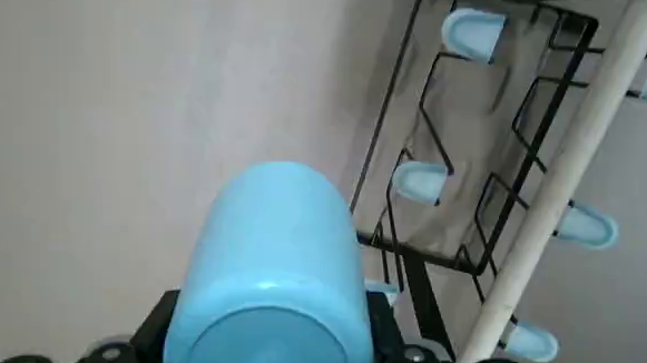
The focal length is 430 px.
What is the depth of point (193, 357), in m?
0.110
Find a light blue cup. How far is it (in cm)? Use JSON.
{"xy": [270, 345], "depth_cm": 11.0}
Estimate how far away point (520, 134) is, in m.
0.355
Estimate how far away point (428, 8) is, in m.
0.333
